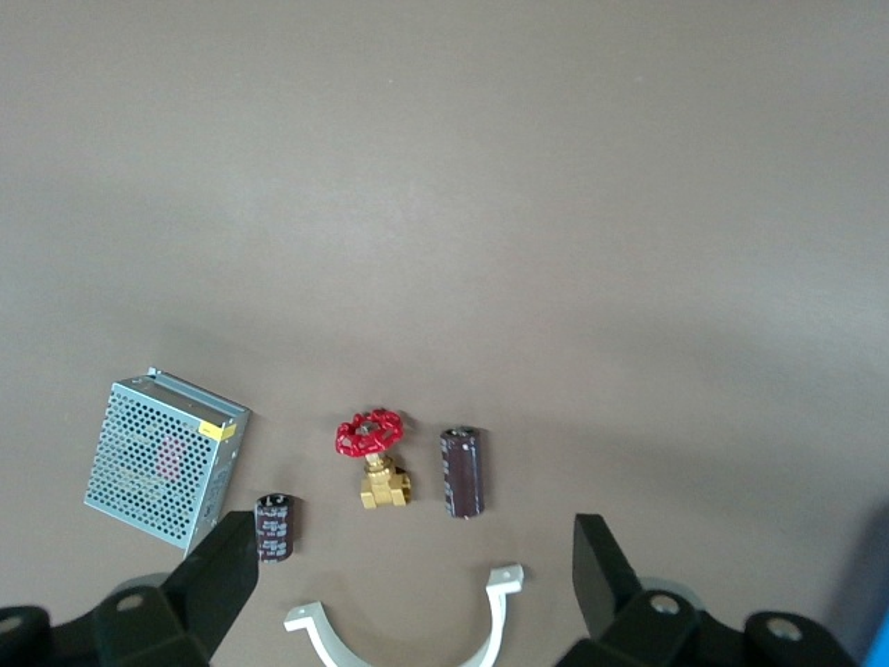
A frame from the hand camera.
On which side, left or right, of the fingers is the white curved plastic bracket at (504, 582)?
right

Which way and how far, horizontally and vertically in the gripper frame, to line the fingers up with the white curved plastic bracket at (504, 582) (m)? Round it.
0.05 m right; 0.14 m down

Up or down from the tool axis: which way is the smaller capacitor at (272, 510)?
down

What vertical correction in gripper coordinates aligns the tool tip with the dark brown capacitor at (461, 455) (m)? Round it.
0.04 m down

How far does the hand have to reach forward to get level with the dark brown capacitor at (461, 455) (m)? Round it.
0.22 m

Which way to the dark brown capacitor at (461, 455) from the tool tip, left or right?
right

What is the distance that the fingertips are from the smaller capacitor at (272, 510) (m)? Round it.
0.30 m

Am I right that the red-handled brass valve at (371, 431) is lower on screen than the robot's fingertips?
no

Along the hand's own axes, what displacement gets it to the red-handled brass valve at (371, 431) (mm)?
46 mm left; 24 mm down; 224 mm forward

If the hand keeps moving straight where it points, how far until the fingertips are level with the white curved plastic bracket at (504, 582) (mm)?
223 mm

